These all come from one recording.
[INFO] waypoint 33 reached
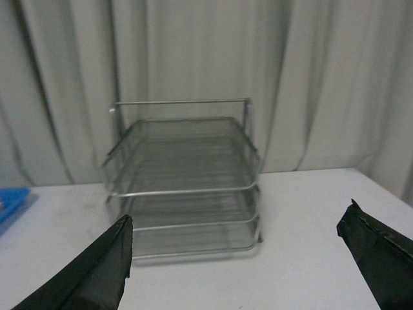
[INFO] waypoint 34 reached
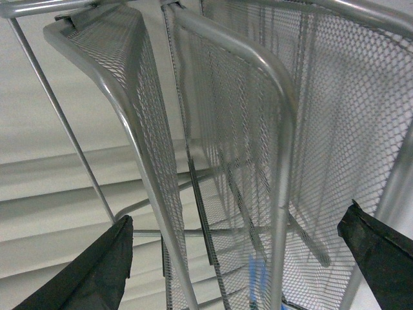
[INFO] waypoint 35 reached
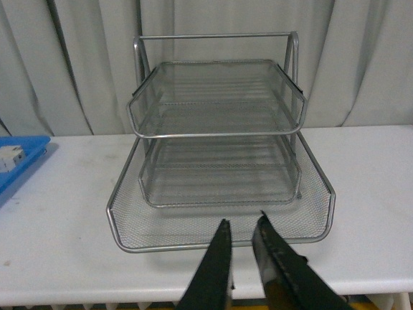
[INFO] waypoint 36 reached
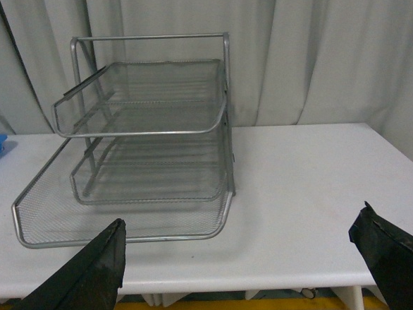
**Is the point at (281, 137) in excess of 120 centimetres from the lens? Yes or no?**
No.

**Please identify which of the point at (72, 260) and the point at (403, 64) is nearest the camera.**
The point at (72, 260).

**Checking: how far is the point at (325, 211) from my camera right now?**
48.1 centimetres.

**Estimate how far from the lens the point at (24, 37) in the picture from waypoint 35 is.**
61.9 centimetres.

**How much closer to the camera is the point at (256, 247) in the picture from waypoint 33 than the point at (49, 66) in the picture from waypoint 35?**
14.8 centimetres.

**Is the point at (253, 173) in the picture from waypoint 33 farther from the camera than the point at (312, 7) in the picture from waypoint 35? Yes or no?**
No.

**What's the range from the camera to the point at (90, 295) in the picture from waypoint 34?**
6.9 centimetres.

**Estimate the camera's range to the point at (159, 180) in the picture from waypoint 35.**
57.3 centimetres.

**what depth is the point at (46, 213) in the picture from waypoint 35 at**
51.0 centimetres.

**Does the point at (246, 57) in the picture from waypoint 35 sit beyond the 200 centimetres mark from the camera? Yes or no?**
No.

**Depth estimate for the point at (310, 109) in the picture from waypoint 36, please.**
72.8 centimetres.

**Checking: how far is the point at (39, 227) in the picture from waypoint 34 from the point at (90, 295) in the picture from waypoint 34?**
49.3 centimetres.

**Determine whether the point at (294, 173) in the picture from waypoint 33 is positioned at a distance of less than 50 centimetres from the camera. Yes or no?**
No.

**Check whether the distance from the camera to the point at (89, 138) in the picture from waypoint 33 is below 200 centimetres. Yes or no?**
Yes.

